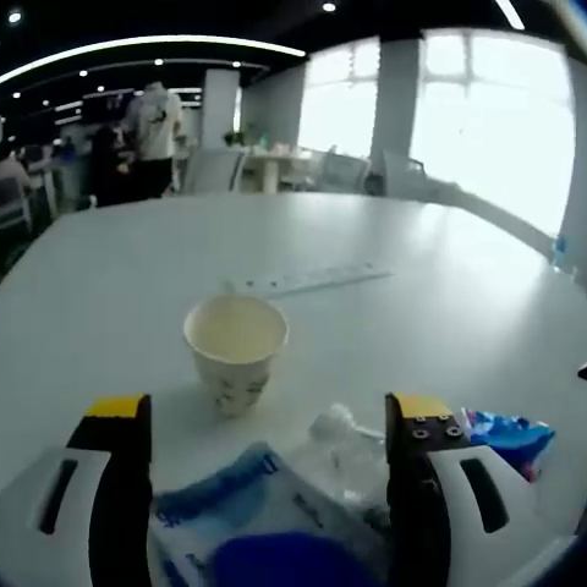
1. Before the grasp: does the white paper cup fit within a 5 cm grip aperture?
nope
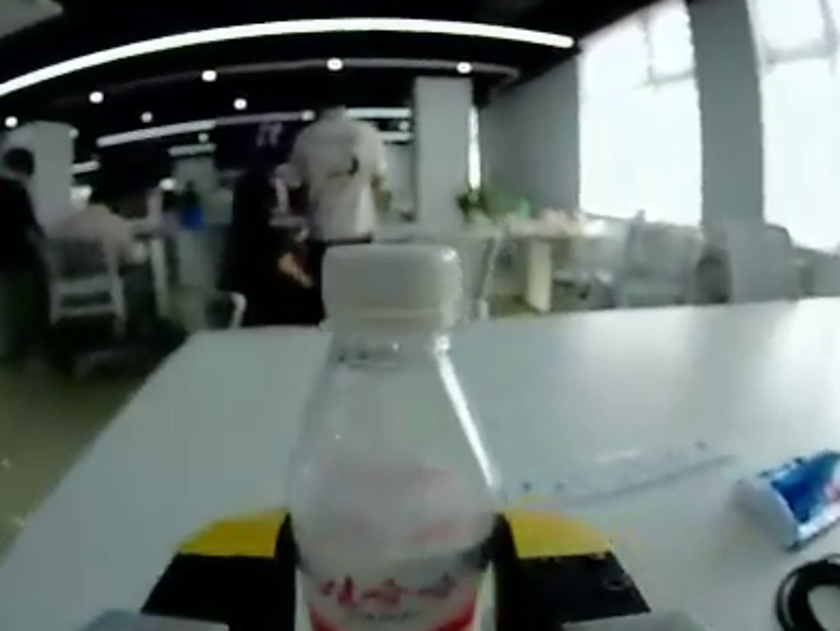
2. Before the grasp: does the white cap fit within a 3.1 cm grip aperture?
yep
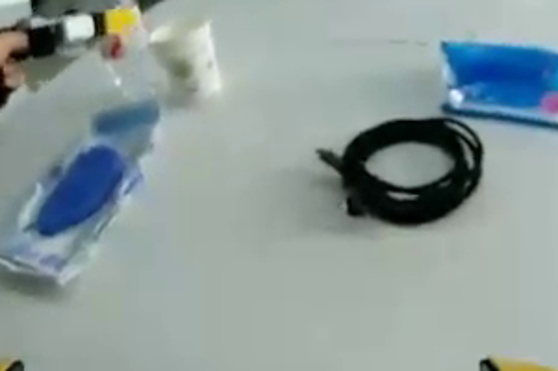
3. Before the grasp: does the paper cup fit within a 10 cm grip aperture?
yep
